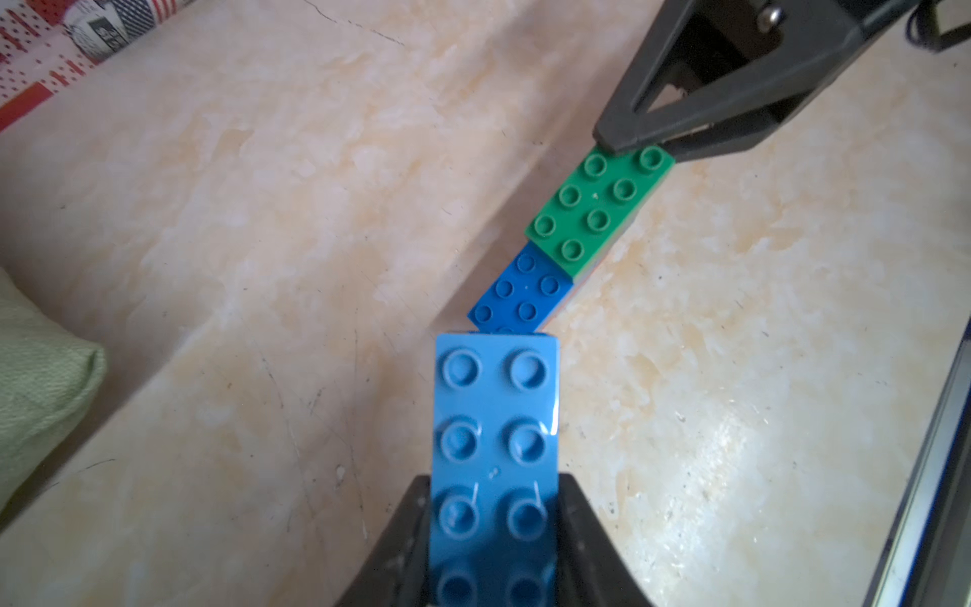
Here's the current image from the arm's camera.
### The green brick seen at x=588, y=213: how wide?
Just about 3.3 cm.

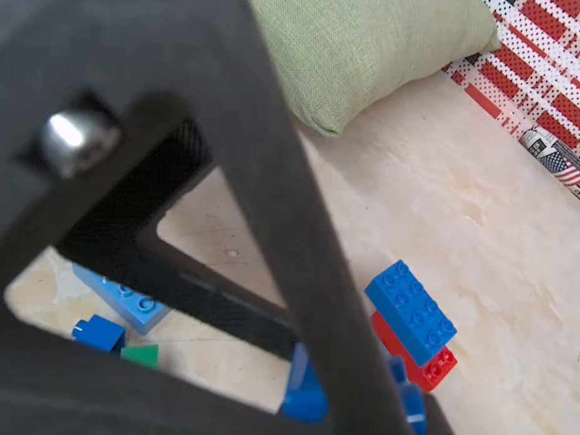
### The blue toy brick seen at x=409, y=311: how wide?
Just about 3.7 cm.

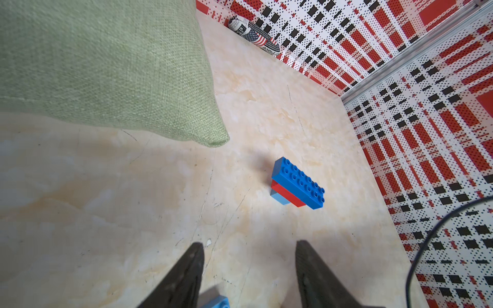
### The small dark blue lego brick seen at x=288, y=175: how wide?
Just about 3.7 cm.

